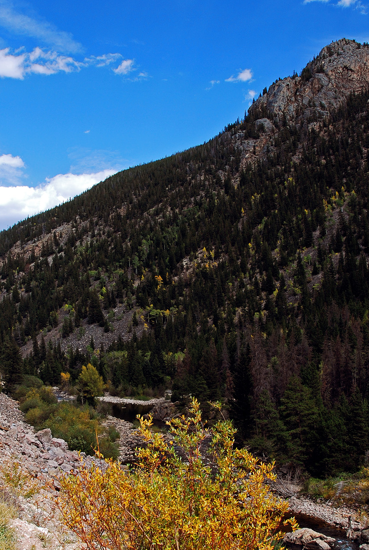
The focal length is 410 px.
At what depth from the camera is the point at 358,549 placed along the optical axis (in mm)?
19679

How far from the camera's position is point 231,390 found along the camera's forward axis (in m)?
46.2

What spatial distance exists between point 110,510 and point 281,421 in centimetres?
3047

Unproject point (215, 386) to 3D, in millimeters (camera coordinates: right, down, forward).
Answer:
(4078, 15277, 53632)

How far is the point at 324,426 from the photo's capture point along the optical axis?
3341cm

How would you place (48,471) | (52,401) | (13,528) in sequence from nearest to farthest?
(13,528)
(48,471)
(52,401)

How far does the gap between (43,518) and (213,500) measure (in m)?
8.17

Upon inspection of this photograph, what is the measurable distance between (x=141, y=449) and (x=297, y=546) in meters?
18.8

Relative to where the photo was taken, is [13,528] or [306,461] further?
[306,461]

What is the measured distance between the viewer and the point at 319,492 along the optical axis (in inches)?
1129

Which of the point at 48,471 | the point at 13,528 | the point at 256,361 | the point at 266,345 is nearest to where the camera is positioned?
the point at 13,528

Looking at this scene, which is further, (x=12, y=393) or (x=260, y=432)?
(x=12, y=393)

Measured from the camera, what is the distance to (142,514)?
18.6 ft

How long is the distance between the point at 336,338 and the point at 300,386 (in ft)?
82.0

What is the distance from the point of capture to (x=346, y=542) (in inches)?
817

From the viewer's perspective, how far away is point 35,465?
751 inches

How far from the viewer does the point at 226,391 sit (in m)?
49.9

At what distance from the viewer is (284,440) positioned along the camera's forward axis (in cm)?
3263

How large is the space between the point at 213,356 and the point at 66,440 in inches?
1381

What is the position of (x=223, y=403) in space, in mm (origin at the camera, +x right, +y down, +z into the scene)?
(4326, 14443, 43994)

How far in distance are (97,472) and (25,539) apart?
4.09 m

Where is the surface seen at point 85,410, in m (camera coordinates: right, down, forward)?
(-10.57, 14.74, 41.42)
